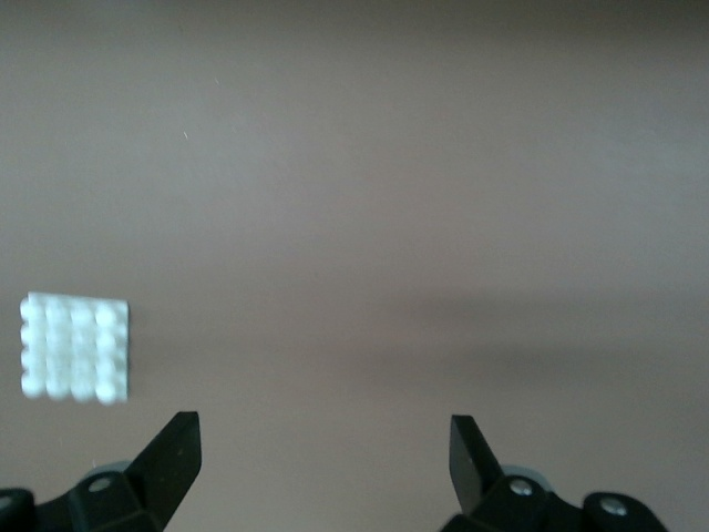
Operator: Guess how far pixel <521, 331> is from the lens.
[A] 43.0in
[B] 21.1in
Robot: [B] 21.1in
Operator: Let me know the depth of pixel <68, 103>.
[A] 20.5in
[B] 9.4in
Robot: [A] 20.5in
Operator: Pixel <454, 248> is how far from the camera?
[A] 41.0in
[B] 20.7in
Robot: [B] 20.7in
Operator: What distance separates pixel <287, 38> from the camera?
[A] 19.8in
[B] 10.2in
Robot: [A] 19.8in
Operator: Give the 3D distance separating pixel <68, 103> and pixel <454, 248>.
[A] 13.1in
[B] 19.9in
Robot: [B] 19.9in
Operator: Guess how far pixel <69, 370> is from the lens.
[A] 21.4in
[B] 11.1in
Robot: [A] 21.4in
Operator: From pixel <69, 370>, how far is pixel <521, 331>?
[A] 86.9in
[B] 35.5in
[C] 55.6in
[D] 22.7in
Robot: [D] 22.7in
